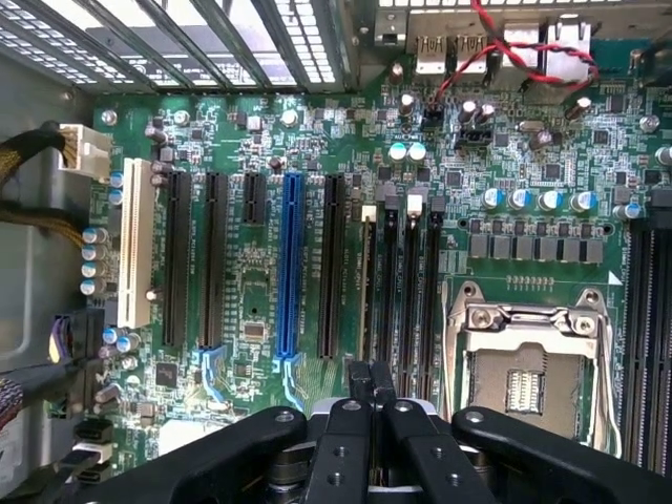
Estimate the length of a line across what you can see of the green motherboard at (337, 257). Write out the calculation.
Physical size ≈ 23.6 cm
Edges: (151, 264), (628, 247)
Size in pixels = √((628 − 151)² + (264 − 247)²) = 477 px
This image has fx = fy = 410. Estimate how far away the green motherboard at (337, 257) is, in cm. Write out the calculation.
Distance from the camera = focal length × physical size / size in pixels = 410 × 23.6 / 477 = 20.3 cm
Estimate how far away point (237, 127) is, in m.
0.21
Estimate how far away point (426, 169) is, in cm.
20.1
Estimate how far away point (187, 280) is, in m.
0.22
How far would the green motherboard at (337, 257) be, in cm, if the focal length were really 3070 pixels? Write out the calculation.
Distance from the camera = focal length × physical size / size in pixels = 3070 × 23.6 / 477 = 151.9 cm
